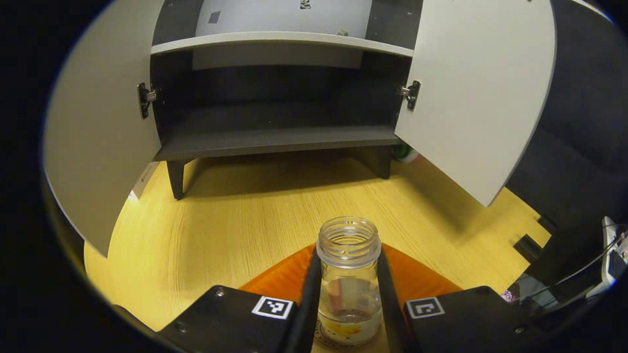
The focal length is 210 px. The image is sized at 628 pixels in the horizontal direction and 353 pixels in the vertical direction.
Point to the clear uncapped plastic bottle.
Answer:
(348,276)

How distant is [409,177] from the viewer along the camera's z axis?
42.6 cm

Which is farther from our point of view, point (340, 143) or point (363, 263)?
point (340, 143)

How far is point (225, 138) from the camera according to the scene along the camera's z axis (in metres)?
0.325

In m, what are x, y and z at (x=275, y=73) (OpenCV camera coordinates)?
(-0.109, -0.294, 0.470)

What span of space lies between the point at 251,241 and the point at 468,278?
1.094ft

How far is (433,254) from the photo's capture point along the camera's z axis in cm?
26.4

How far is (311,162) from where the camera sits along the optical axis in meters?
0.466

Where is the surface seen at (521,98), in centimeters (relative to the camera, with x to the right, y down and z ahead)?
(21.3, -8.8, 11.9)

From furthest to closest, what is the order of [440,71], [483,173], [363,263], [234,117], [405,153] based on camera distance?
[405,153] > [234,117] > [440,71] > [483,173] > [363,263]

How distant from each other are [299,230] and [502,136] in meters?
0.312

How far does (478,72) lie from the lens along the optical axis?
16.5 cm

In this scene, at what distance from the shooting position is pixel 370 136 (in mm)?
349

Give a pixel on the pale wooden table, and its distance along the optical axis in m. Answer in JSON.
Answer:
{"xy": [227, 228], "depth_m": 0.309}

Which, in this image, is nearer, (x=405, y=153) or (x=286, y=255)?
(x=286, y=255)

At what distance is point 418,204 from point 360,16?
0.578m

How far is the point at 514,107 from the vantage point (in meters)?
0.132

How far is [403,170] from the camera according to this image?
1.472ft

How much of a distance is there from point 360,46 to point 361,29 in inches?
12.79
